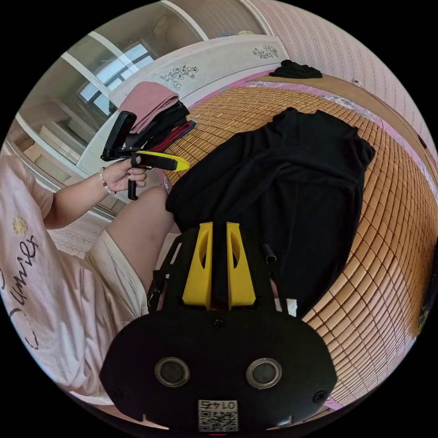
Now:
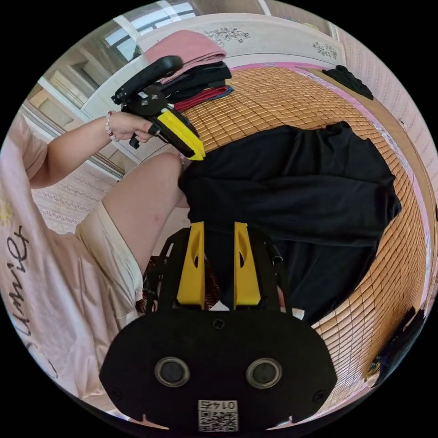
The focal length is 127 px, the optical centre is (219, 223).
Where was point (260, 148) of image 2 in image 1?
[220, 159]
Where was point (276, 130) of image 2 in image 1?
[230, 140]
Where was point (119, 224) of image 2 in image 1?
[121, 244]
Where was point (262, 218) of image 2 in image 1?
[231, 208]
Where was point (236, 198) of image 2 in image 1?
[208, 201]
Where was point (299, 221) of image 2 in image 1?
[265, 198]
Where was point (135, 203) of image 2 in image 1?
[132, 226]
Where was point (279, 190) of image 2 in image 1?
[241, 181]
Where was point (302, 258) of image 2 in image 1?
[278, 228]
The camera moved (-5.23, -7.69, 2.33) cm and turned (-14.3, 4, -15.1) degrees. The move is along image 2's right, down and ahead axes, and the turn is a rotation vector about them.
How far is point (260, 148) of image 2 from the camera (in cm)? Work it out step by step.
Match in image 1: (220, 159)
Lens distortion: too large to triangulate
Estimated depth ≈ 24.2 cm
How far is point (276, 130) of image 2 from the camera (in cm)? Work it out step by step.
Match in image 1: (230, 140)
Lens distortion: too large to triangulate
Estimated depth ≈ 23.6 cm
